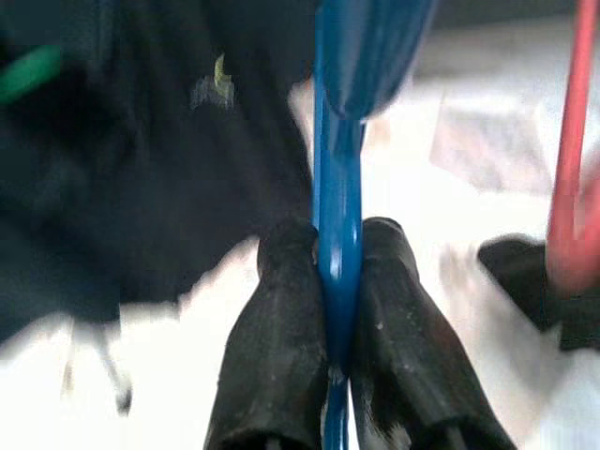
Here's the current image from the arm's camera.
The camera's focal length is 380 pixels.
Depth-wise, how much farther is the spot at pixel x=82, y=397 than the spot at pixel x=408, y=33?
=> 28.0 inches
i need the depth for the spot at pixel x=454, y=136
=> 36.7 inches
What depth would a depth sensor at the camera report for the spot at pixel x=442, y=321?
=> 2.5 inches
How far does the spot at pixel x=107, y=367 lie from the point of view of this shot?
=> 30.9 inches
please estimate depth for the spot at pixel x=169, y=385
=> 29.8 inches
